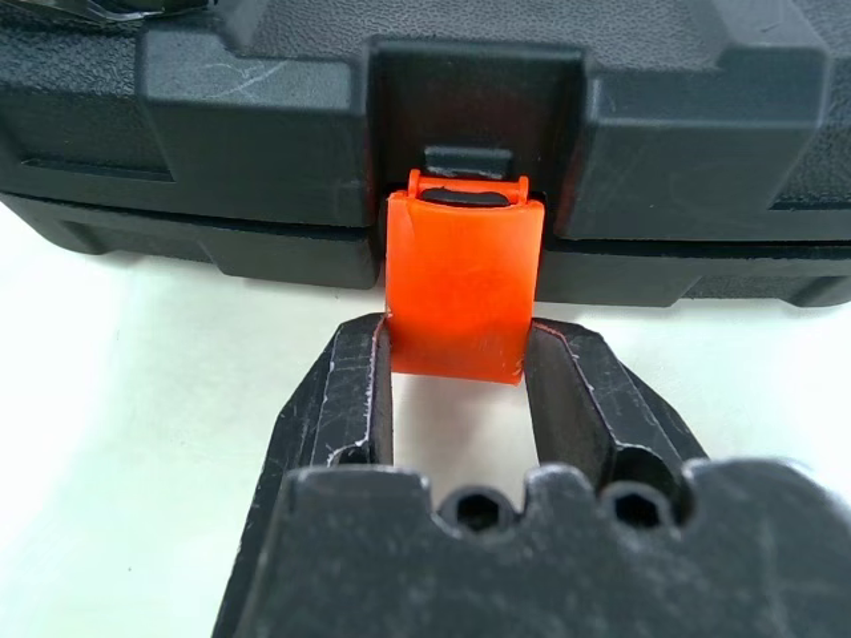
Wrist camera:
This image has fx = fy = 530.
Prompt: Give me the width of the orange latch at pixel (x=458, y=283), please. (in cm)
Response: 2.6 cm.

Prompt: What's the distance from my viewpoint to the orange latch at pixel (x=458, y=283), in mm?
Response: 91 mm.

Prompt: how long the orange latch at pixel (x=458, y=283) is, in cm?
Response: 3.7 cm.

